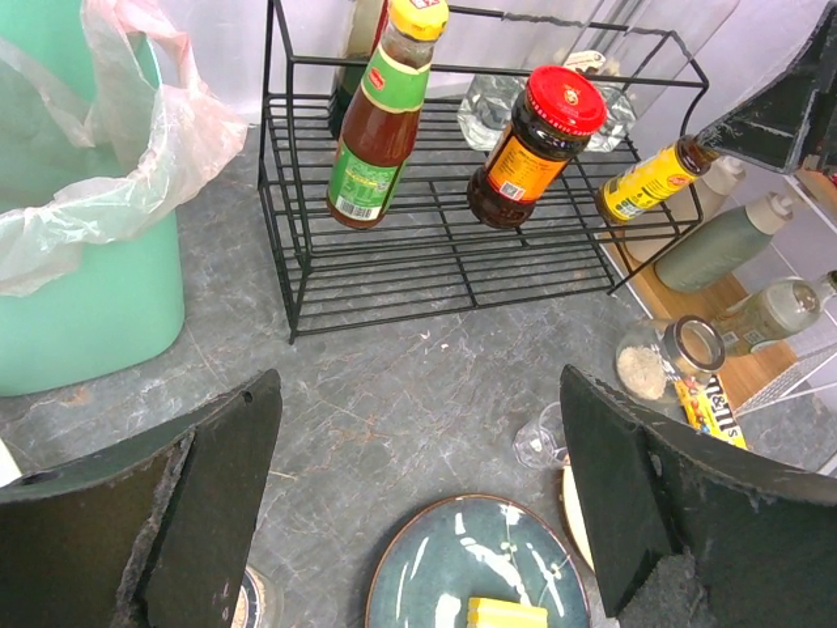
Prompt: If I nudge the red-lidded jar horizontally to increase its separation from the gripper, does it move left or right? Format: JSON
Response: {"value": "right"}

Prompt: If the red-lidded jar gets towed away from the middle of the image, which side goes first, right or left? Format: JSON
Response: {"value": "right"}

